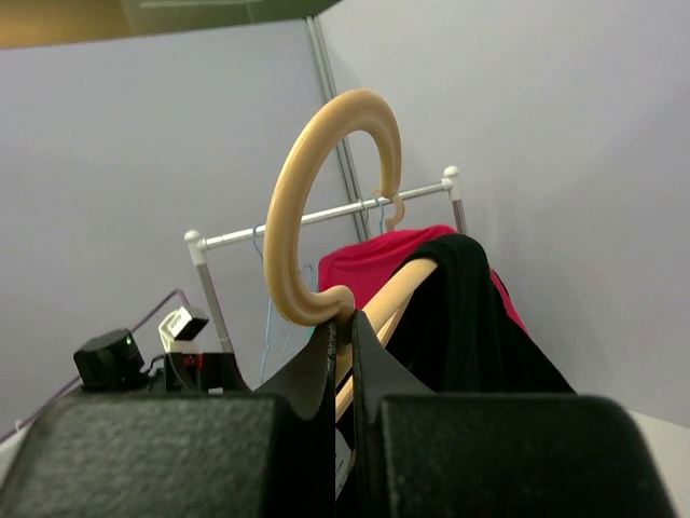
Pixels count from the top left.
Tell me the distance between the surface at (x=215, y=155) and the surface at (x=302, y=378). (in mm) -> 957 millimeters
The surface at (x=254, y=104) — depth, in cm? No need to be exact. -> 100 centimeters
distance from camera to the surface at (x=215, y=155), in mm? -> 955 millimeters
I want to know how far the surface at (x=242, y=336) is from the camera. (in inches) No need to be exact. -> 41 inches
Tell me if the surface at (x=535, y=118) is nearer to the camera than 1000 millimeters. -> yes
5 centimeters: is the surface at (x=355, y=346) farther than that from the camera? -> yes
